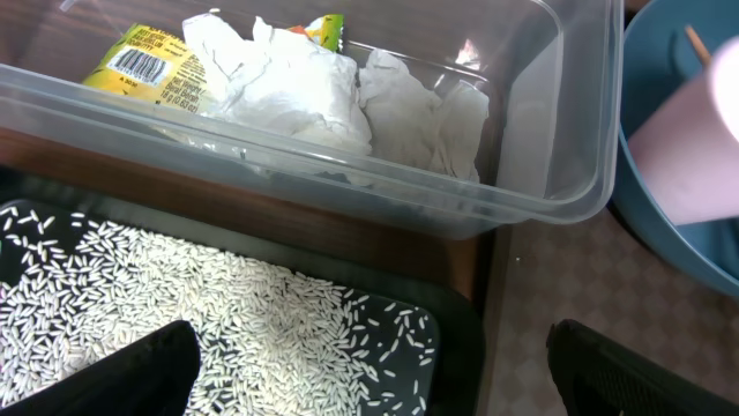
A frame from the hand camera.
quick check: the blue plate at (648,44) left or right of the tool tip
right

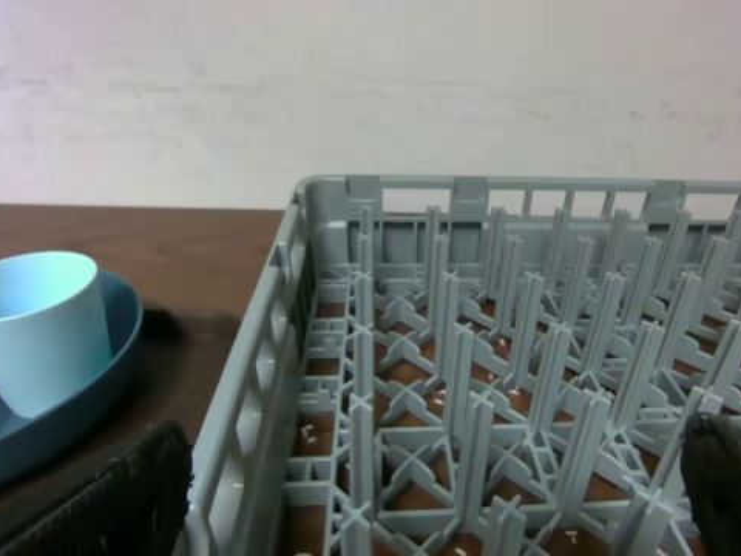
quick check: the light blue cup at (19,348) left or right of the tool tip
left

